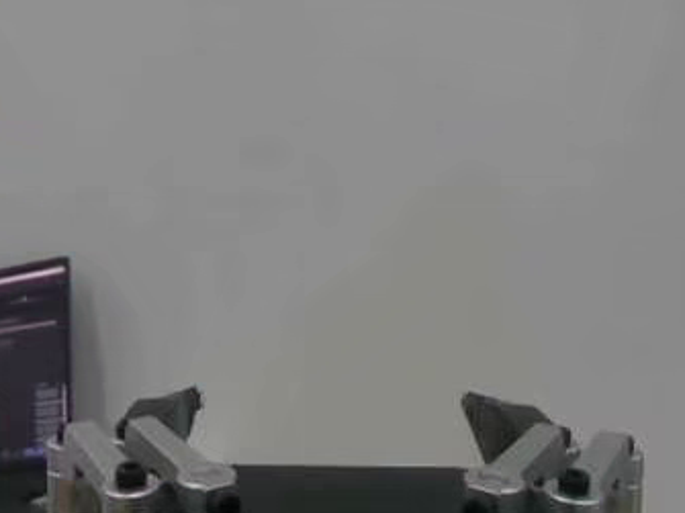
Which of pixel 86,203 and pixel 514,60 is at the front, depth-wise? -> Pixel 514,60
In this picture, how far from the camera is pixel 350,166? -> 742 millimetres
If you measured straight from pixel 350,166 to pixel 86,203 with a ruler, what would you get? -> 338 millimetres
the depth at pixel 397,281? -> 723 millimetres
From this vantage point, how far off is pixel 46,346? -> 778 millimetres
